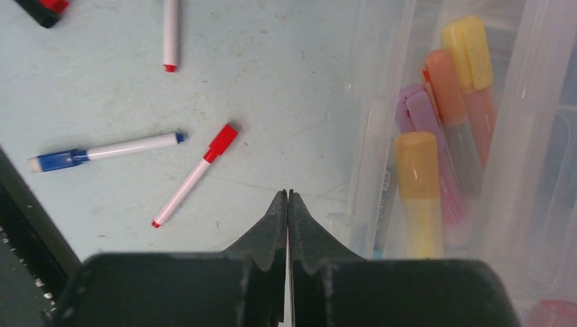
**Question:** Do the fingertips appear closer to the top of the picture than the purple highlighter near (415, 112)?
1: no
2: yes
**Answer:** 1

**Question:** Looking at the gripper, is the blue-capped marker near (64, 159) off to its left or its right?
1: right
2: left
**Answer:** 2

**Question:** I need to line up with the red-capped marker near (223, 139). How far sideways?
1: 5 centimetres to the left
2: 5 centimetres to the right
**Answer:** 1

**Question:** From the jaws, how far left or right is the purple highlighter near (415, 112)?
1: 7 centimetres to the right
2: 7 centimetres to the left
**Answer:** 1

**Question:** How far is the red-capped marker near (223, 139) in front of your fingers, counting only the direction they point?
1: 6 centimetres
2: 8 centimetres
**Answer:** 2

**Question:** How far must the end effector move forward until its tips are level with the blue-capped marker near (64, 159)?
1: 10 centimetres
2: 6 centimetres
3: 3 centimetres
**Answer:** 2

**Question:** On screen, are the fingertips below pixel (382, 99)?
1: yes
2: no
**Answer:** 1

